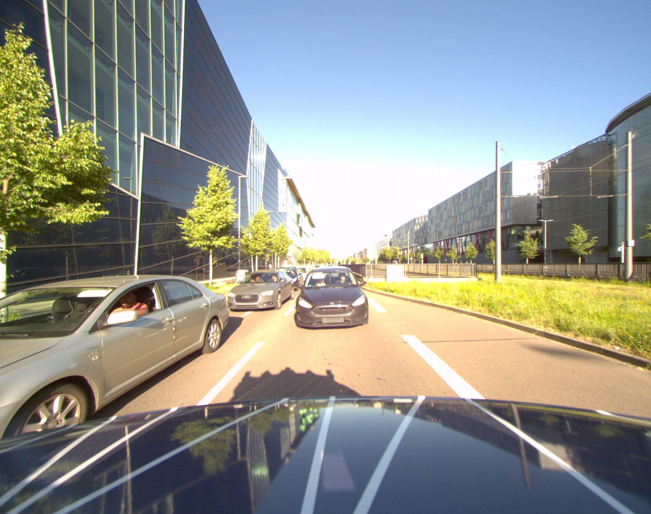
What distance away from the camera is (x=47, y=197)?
675 centimetres

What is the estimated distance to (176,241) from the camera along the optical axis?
66.1 ft

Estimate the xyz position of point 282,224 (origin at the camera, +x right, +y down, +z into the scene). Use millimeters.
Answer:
(-5862, -4380, 36566)

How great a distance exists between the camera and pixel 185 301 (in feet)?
14.6

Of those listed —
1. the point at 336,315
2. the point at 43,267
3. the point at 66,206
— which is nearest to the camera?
the point at 336,315

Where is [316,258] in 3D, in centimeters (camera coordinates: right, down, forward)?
(-264, 44, 7791)

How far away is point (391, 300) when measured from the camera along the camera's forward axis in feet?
37.9

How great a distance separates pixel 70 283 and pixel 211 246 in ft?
20.2

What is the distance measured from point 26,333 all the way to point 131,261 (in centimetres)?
1459

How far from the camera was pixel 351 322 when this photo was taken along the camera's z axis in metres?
5.93

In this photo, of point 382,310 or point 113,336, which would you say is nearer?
point 113,336

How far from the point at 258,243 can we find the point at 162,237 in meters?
7.84

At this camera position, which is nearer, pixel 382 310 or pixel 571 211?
pixel 382 310

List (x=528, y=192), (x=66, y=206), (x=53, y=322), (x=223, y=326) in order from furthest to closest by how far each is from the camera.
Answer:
1. (x=528, y=192)
2. (x=66, y=206)
3. (x=223, y=326)
4. (x=53, y=322)

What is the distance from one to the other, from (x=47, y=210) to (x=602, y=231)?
2721 inches

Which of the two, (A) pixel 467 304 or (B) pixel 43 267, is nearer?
(A) pixel 467 304

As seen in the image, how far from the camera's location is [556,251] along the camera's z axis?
5513 cm

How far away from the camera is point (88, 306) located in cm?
308

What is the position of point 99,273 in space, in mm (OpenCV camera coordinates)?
(-11351, 858, 13598)

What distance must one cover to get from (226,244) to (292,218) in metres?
59.5

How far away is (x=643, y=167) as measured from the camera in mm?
36938

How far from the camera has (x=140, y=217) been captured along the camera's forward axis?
1664 centimetres

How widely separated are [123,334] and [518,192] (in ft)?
276
